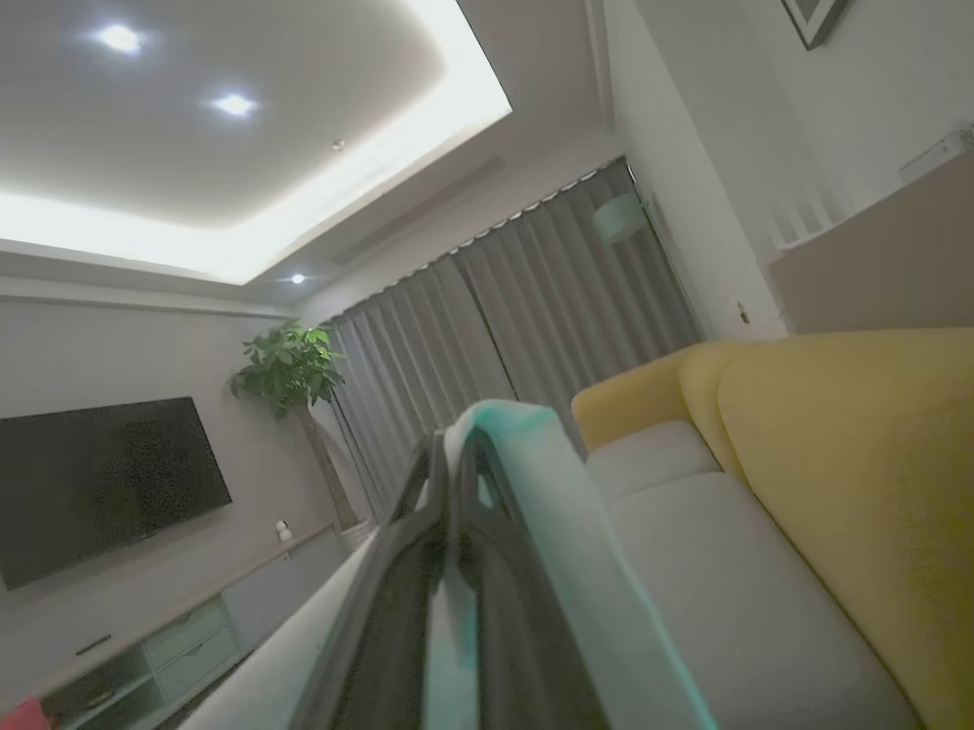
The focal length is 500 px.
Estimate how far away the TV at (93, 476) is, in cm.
253.1
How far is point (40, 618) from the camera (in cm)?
208.1
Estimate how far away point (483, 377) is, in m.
4.131
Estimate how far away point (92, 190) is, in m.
2.647
